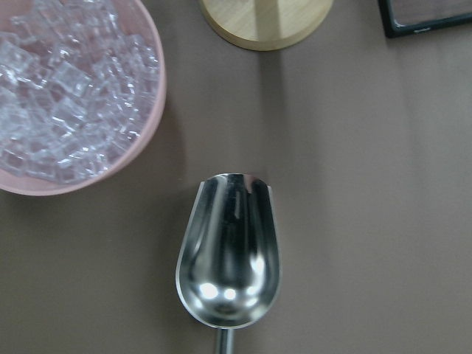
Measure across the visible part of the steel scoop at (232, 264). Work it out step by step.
True size: about 9.9 cm
Edge pixels: (177, 264), (279, 264)
Size in the image = 279 - 177 = 102 px
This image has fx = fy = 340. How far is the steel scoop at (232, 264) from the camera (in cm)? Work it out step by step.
Depth = focal length * true size / size in the image = 340 * 9.9 / 102 = 33.0 cm
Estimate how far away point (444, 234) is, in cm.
34.4
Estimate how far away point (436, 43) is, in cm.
35.7
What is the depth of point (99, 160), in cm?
30.6
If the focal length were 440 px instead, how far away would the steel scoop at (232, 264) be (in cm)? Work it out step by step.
Depth = focal length * true size / size in the image = 440 * 9.9 / 102 = 42.7 cm
